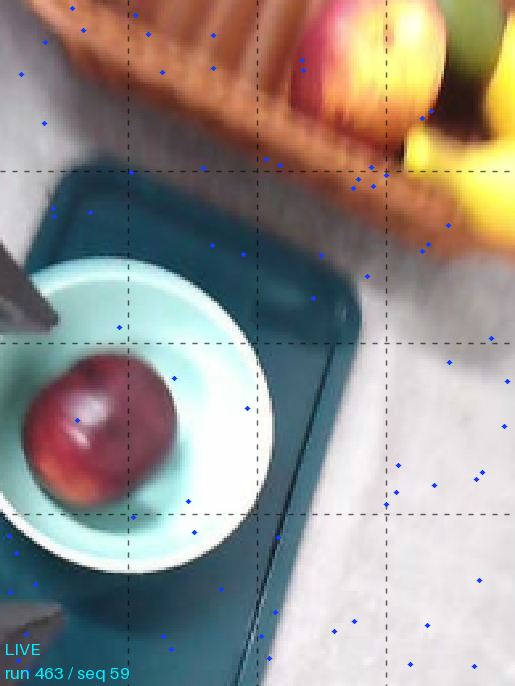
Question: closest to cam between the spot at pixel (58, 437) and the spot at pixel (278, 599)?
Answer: the spot at pixel (58, 437)

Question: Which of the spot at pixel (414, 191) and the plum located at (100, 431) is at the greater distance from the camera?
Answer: the spot at pixel (414, 191)

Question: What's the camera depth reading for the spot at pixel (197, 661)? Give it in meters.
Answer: about 0.374m

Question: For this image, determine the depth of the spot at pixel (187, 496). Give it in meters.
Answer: about 0.372m

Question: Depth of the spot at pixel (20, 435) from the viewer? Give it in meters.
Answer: about 0.349m

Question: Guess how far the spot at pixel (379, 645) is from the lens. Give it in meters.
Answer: about 0.412m

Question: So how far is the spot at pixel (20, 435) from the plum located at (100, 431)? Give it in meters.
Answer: about 0.039m

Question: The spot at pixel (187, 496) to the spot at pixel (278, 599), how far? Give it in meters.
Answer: about 0.069m

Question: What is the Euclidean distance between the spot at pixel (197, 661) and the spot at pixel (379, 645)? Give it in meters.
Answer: about 0.093m

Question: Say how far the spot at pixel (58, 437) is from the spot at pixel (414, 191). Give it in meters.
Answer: about 0.197m

